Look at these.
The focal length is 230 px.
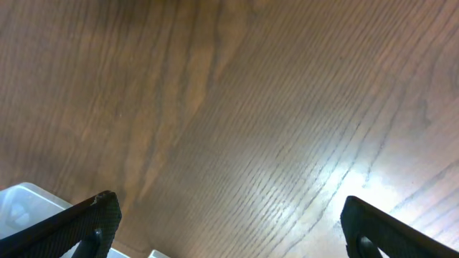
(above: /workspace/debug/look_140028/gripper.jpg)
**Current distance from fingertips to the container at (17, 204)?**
30 cm

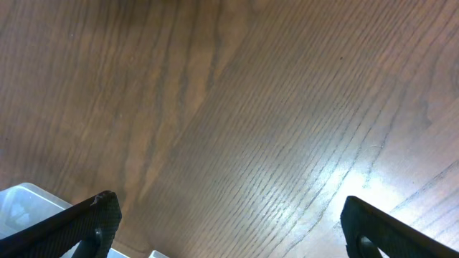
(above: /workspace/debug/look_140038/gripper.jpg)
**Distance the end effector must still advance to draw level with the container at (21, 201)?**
13 cm

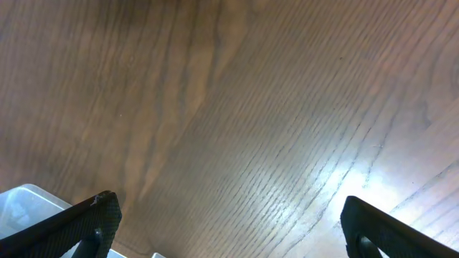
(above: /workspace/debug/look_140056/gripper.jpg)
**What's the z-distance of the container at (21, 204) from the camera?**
26 cm

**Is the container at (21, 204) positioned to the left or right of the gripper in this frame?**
left

